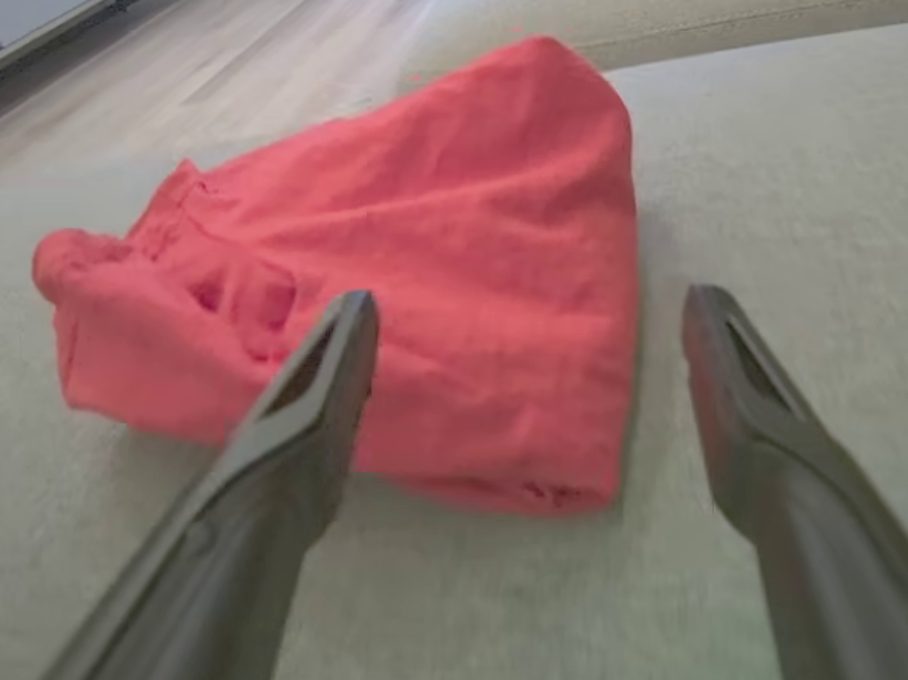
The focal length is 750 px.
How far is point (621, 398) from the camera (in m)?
0.193
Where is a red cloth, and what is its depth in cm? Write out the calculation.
Location: (447, 204)
Edges: (35, 275), (636, 275)
Size in pixels = 636 - 35 = 601 px
Actual size: about 16.4 cm
Depth = focal length * actual size / size in pixels = 750 * 16.4 / 601 = 20.5 cm
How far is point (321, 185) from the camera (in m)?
0.225
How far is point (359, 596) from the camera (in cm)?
18.6
